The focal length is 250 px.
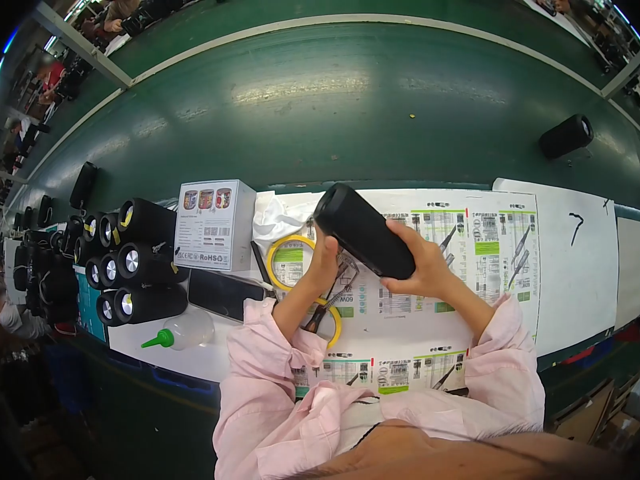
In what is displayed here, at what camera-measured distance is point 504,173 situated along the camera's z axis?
0.375 m

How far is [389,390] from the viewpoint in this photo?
36.2 centimetres

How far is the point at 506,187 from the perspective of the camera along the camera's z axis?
0.362 metres

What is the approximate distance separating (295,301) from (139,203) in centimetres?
29.5

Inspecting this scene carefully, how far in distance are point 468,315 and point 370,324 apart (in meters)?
0.161

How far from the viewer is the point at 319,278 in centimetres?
32.4

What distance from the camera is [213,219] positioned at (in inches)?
14.14

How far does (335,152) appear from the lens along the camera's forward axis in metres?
0.431

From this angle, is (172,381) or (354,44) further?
(172,381)

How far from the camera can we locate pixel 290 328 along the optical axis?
0.354m

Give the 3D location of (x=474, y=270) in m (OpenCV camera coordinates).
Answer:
(0.270, 0.052, 0.365)

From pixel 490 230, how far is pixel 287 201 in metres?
0.371

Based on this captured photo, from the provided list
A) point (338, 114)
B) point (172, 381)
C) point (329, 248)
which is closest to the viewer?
point (329, 248)

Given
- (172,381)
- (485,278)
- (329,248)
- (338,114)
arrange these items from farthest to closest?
(172,381) → (338,114) → (485,278) → (329,248)

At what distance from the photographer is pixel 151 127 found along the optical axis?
1.674 ft

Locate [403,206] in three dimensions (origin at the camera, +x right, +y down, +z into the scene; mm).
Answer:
(141, -57, 395)

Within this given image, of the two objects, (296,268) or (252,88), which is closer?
(296,268)

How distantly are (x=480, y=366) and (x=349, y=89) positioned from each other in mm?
576

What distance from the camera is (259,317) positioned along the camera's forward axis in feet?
1.171

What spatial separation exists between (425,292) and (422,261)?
4.4cm

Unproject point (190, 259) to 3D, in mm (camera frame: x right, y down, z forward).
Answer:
(-211, 31, 360)

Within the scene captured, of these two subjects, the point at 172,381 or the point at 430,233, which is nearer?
the point at 430,233

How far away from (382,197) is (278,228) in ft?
0.601
